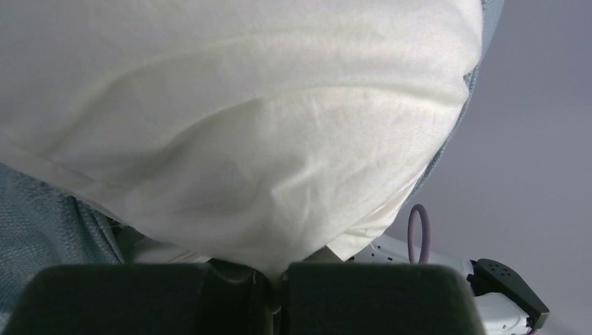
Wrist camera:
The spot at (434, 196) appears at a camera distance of 77.8 centimetres.
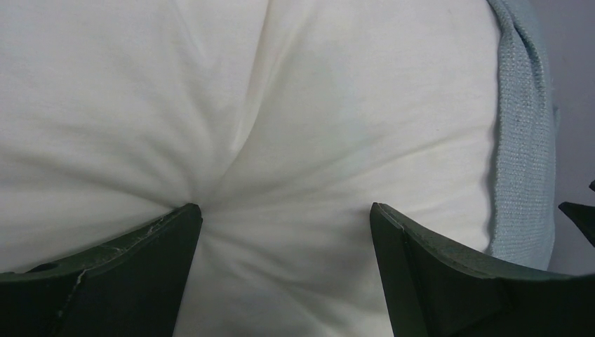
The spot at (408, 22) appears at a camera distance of 14.8 centimetres.
